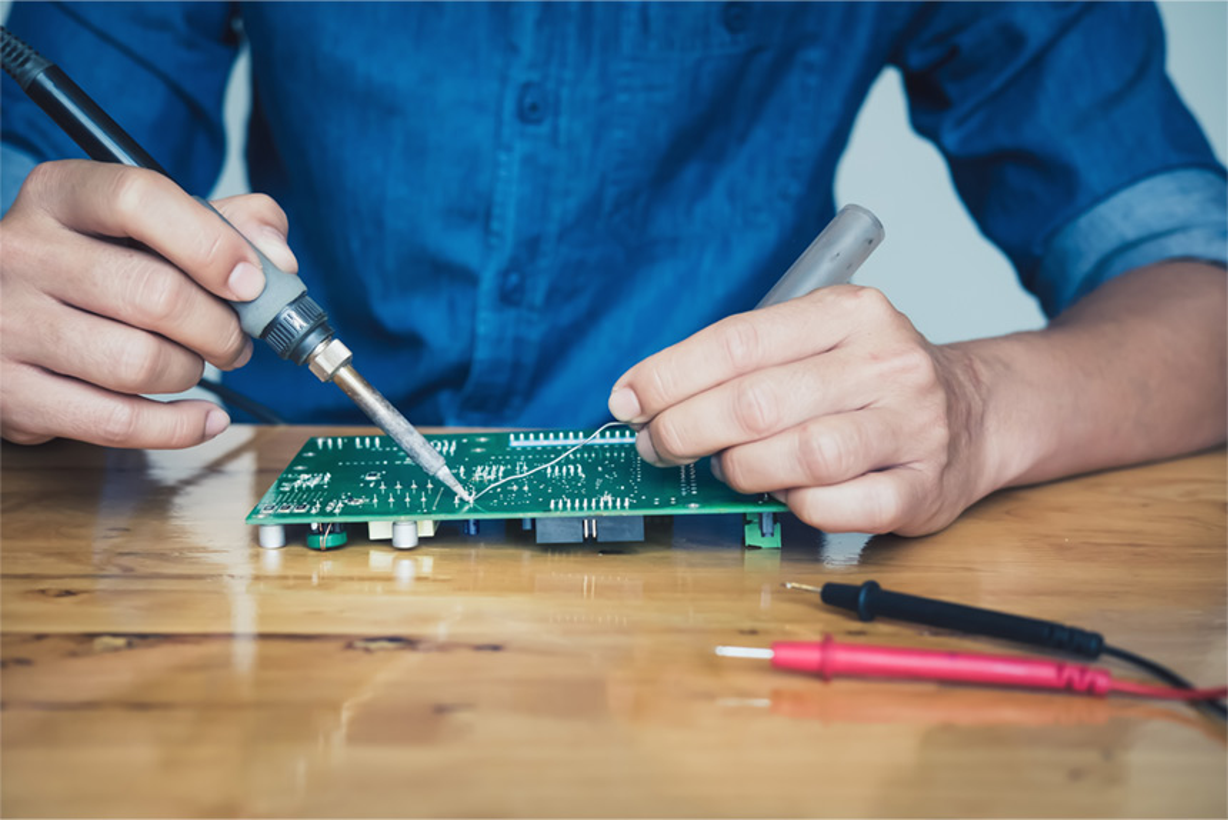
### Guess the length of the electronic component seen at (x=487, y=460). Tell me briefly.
157mm, roughly.

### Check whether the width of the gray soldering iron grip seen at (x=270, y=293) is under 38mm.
yep

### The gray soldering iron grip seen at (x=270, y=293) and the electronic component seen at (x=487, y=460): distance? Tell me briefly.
Just about 92mm.

